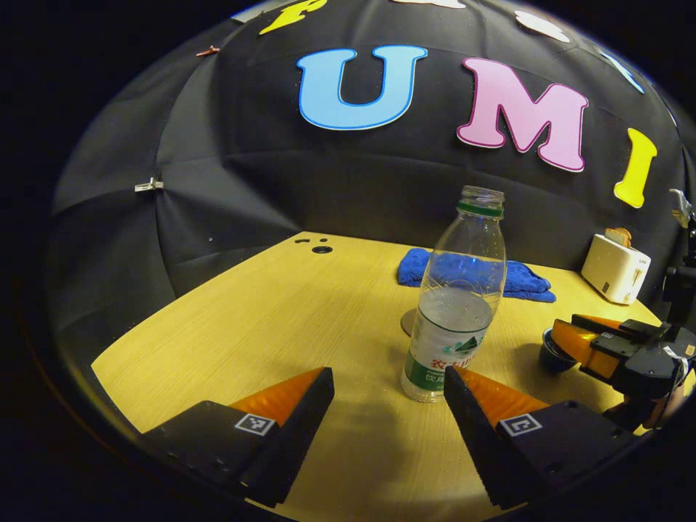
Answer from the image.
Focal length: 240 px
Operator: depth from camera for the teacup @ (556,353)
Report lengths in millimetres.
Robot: 160 mm
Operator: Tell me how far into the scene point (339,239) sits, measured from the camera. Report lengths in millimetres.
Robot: 630 mm
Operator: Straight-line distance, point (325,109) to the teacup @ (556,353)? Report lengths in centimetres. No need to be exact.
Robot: 65 cm
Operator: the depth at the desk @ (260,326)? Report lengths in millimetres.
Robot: 302 mm
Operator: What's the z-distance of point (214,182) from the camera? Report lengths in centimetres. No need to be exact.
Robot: 57 cm
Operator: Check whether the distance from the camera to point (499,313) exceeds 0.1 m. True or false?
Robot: true
